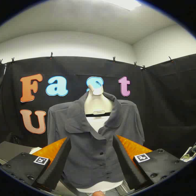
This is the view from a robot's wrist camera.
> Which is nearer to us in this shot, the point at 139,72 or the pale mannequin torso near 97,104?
The pale mannequin torso near 97,104
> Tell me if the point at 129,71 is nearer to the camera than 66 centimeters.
No
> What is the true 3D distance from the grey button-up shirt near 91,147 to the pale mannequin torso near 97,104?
20.4 centimeters
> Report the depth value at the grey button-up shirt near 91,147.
29.7 centimeters
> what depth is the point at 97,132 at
33.1 centimeters
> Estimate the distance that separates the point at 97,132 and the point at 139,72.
136.0 centimeters
